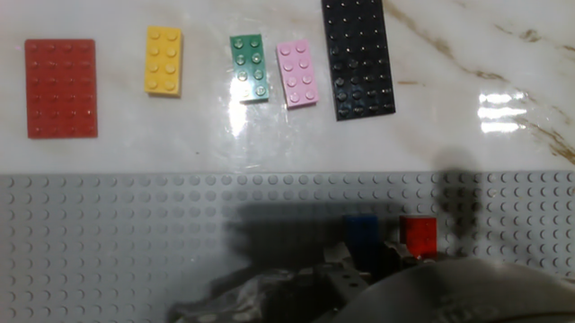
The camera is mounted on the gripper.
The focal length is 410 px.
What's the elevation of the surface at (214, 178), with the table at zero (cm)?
about 0.0 centimeters
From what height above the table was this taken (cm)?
about 21.3 centimeters
